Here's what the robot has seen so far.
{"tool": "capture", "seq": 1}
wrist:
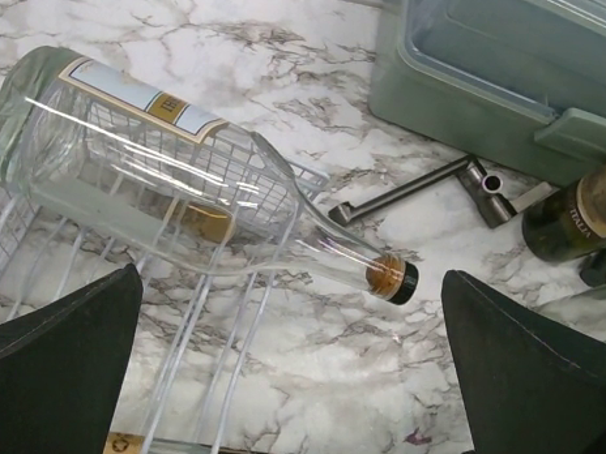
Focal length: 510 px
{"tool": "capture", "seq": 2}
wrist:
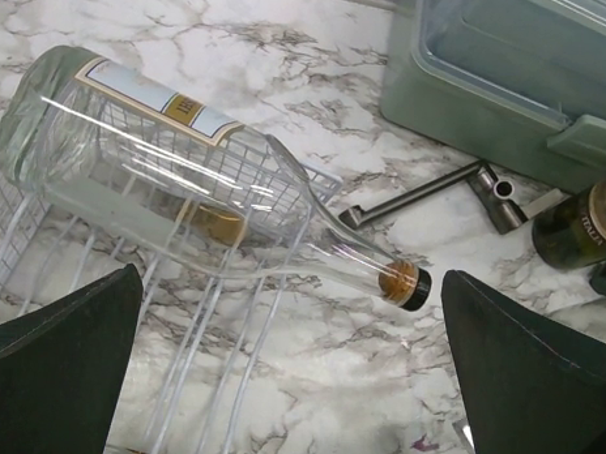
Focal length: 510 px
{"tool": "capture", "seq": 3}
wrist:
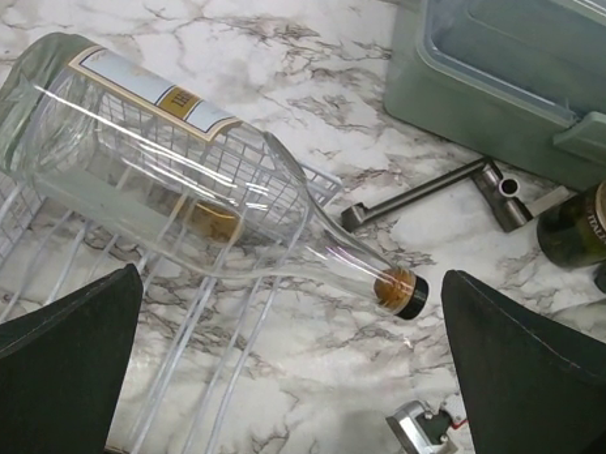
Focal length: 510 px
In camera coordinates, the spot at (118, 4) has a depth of 49.9 cm.
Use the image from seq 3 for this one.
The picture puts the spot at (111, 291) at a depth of 12.9 cm.
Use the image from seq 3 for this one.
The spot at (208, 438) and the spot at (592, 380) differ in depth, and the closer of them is the spot at (592, 380).
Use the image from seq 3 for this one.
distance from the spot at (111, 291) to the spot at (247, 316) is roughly 31.4 cm
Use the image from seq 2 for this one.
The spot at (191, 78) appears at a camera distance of 50.7 cm.
